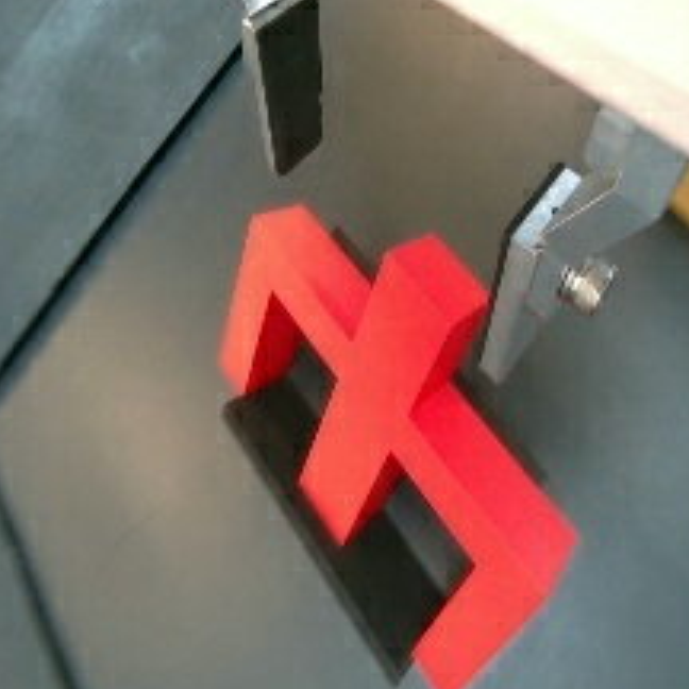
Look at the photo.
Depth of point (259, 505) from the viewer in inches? It's roughly 10.4 inches from the lens.
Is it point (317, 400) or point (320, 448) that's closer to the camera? Point (320, 448) is nearer.
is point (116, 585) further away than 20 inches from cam No.
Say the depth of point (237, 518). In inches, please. Close to 10.5 inches.
